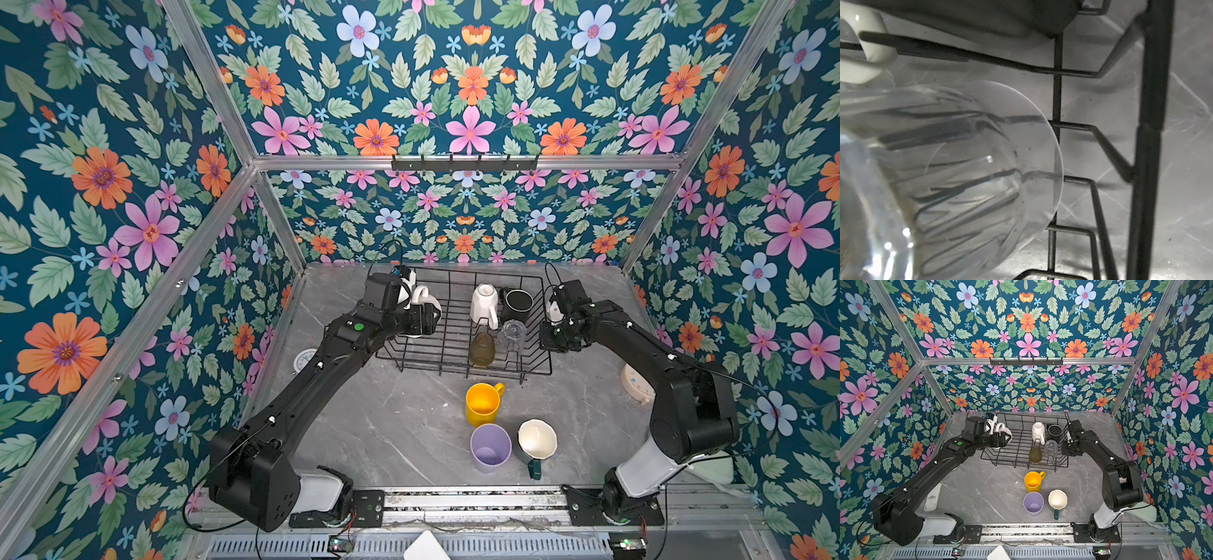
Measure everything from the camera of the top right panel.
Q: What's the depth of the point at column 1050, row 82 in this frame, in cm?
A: It's 17.9 centimetres away.
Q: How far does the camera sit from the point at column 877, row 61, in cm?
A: It's about 14.0 centimetres away.
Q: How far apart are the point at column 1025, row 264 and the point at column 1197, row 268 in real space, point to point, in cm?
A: Around 10.5 centimetres.
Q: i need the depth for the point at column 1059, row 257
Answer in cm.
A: 19.1 centimetres or so.
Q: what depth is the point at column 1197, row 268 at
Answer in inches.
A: 6.0 inches from the camera.
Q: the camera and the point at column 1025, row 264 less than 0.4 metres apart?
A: yep
